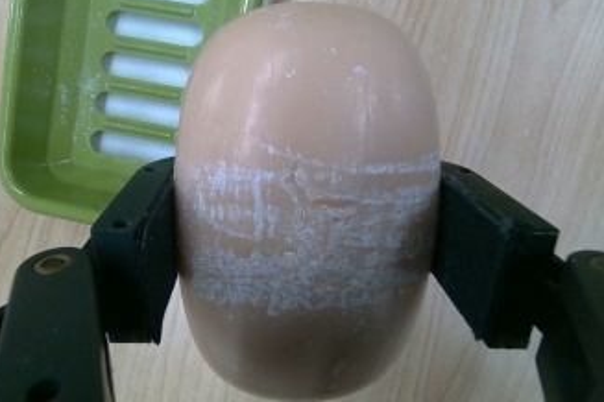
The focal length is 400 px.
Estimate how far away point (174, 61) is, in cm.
17.1
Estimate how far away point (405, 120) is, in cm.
6.9
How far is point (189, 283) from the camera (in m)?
0.08
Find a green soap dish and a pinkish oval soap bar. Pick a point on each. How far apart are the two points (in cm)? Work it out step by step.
Green soap dish: pixel (115, 19), depth ~ 16.7 cm
Pinkish oval soap bar: pixel (307, 172), depth ~ 6.5 cm
Gap in the image plane ~ 9.5 cm
Depth gap = 16.7 - 6.5 = 10.2 cm
Distance = sqrt(gap in the image plane**2 + depth gap**2) = sqrt(9.5**2 + 10.2**2) = 13.9 cm
